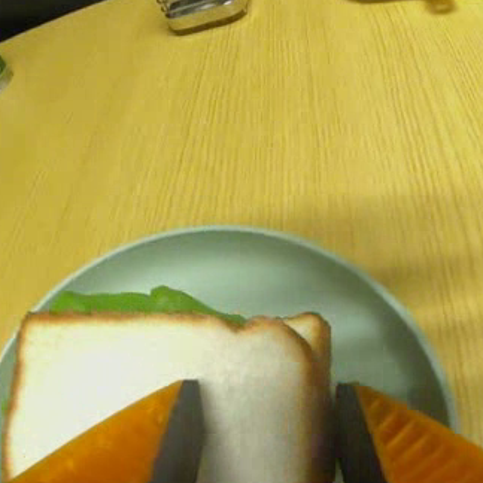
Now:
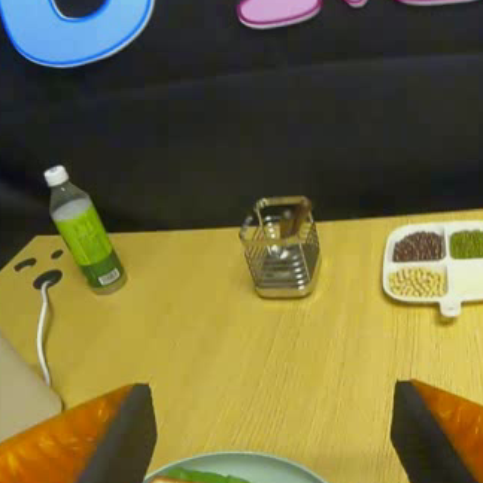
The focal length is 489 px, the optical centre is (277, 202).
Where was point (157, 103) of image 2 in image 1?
out of view
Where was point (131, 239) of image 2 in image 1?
[21, 37]
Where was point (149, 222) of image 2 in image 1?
[40, 13]
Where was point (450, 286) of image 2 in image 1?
out of view
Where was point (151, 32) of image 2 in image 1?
out of view
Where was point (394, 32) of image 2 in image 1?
out of view
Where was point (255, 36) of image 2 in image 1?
out of view
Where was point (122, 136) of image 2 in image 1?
out of view
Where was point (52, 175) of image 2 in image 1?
out of view
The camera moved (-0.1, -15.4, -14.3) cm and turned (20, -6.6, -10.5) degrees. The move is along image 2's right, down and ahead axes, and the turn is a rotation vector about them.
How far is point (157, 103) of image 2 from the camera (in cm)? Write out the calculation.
Same point in image 1: out of view, so can't triangulate
Estimated depth: about 71.0 cm
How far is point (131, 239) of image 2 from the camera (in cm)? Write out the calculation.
Same point in image 1: (21, 37)
Lens distortion: too large to triangulate
Estimated depth: about 79.1 cm
